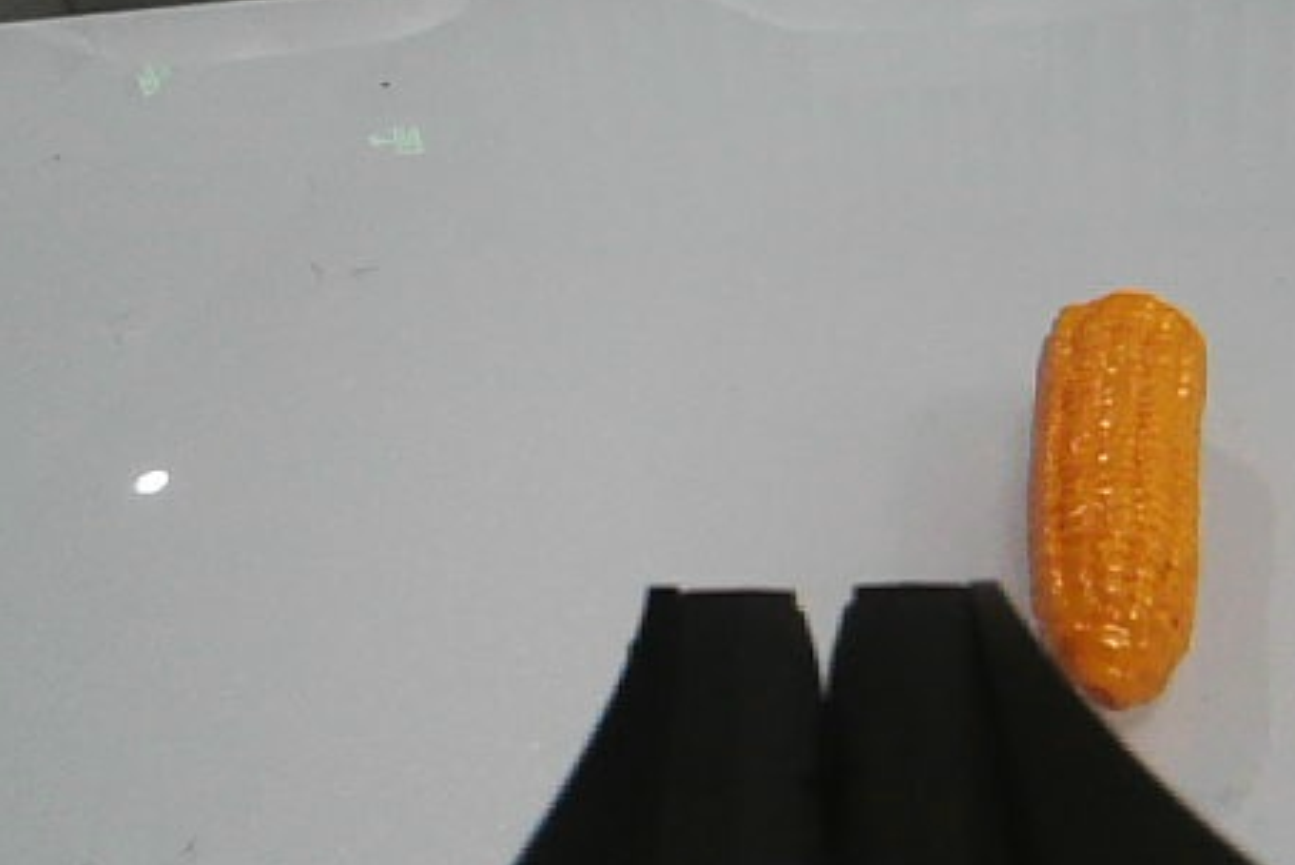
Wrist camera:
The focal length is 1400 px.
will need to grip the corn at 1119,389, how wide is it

The estimated width of the corn at 1119,389 is 4 cm.

